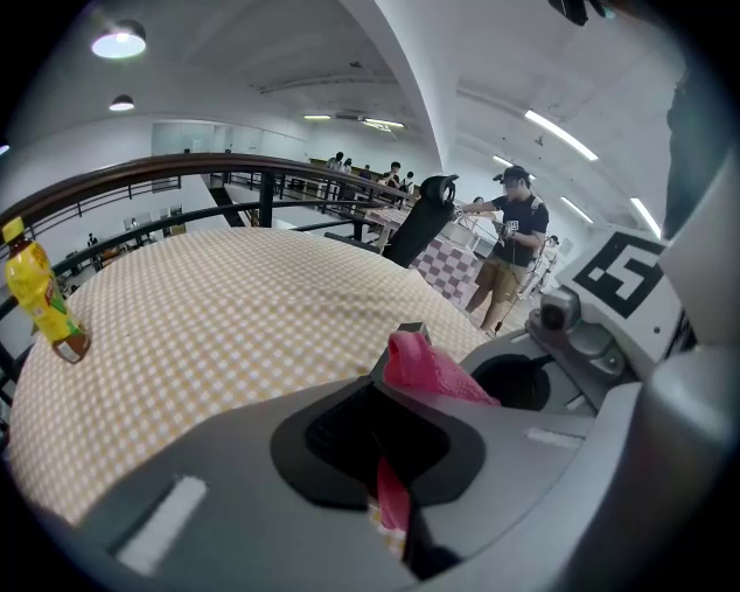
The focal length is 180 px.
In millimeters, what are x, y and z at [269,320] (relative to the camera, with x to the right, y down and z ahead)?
(-163, 40, 260)

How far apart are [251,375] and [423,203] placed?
1155 mm

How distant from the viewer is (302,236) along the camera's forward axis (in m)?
0.566

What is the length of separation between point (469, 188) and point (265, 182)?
678.7 centimetres

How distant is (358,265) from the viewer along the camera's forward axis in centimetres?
50.7

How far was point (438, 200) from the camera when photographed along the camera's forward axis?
766mm

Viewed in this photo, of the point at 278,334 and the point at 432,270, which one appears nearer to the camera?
the point at 278,334

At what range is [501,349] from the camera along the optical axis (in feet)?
0.355

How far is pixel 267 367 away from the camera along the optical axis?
205 millimetres

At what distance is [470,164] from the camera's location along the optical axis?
4702 millimetres

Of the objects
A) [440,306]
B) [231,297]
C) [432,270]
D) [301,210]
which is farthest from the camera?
[301,210]

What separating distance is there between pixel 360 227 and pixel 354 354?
1154 millimetres

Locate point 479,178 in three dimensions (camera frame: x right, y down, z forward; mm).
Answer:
(3793, -4085, 4828)

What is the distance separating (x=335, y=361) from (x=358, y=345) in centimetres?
5.0

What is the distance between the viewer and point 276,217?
4.105 m

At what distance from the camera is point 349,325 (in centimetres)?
30.9

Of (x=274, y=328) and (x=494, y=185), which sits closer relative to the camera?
(x=274, y=328)

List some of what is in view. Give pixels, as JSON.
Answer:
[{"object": "person", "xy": [510, 249]}]
